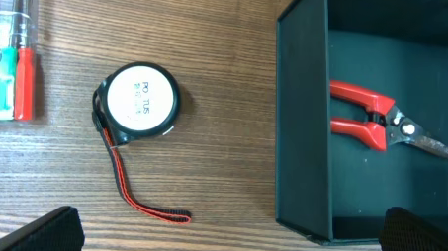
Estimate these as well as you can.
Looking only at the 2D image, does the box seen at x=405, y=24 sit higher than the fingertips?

yep

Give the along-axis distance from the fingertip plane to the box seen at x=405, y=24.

0.224 metres

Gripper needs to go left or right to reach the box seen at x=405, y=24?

right

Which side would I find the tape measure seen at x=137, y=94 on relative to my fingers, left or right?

left

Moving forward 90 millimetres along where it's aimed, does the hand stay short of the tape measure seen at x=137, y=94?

yep

